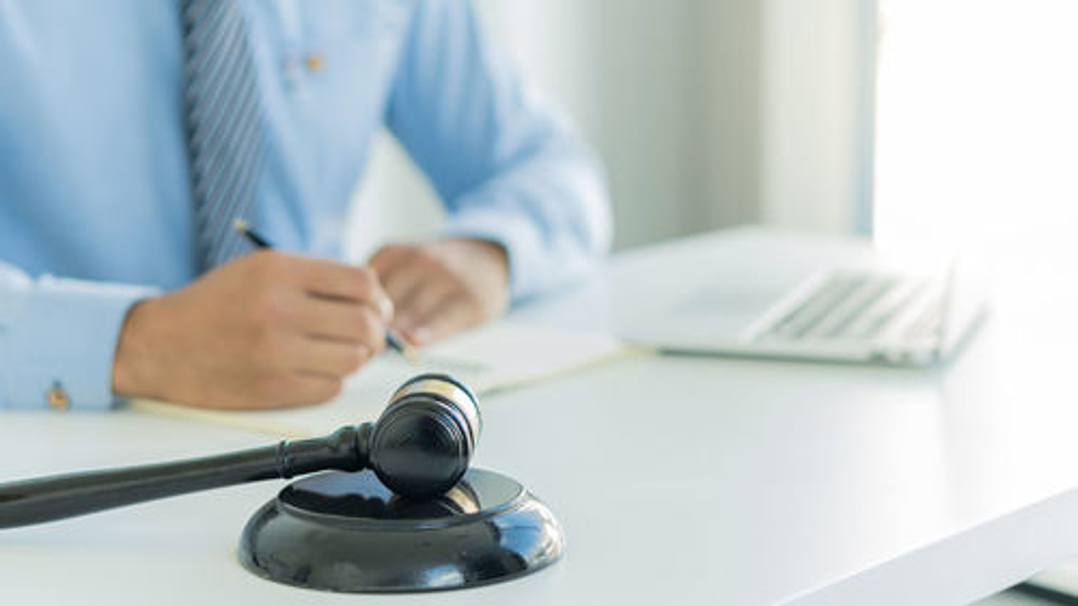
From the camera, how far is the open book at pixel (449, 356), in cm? ~135.6 cm
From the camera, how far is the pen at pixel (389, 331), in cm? ~134.1 cm
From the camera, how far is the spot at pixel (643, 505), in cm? ~106.0 cm
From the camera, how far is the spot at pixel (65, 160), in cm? ~148.1 cm
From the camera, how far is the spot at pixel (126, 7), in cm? ~148.9 cm
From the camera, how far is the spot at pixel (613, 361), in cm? ~135.9 cm
